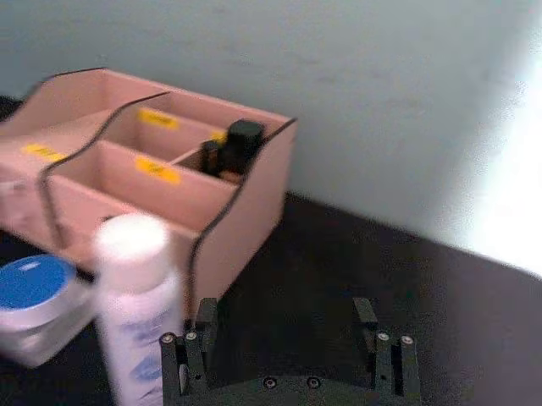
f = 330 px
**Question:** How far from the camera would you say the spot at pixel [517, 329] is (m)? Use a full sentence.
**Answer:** From the viewpoint of this photo, the spot at pixel [517, 329] is 0.335 metres away.

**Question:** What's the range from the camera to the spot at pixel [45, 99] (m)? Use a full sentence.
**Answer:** The distance from the camera to the spot at pixel [45, 99] is 0.378 metres.

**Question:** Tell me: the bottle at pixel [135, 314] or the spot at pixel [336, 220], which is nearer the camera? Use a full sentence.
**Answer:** In the depth comparison of the bottle at pixel [135, 314] and the spot at pixel [336, 220], the closer one is the bottle at pixel [135, 314].

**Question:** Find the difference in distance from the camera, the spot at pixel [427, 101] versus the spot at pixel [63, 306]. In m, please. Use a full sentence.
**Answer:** The depth of the spot at pixel [427, 101] minus the depth of the spot at pixel [63, 306] comes out to 0.141 metres.

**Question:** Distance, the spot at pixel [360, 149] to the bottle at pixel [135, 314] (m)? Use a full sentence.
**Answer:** The actual distance between the spot at pixel [360, 149] and the bottle at pixel [135, 314] is close to 0.354 metres.

